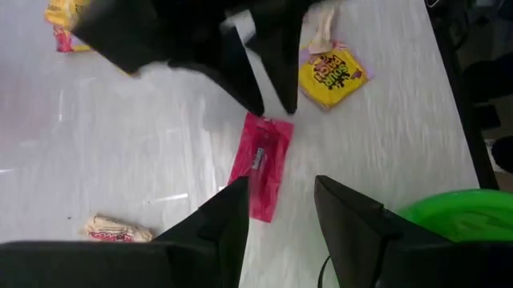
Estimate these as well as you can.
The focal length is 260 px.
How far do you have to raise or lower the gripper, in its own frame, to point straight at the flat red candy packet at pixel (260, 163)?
Go 6.0 cm down.
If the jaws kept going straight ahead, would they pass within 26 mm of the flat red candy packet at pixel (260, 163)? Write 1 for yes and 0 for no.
0
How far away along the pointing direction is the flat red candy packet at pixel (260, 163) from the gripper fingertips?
16.7 cm more.
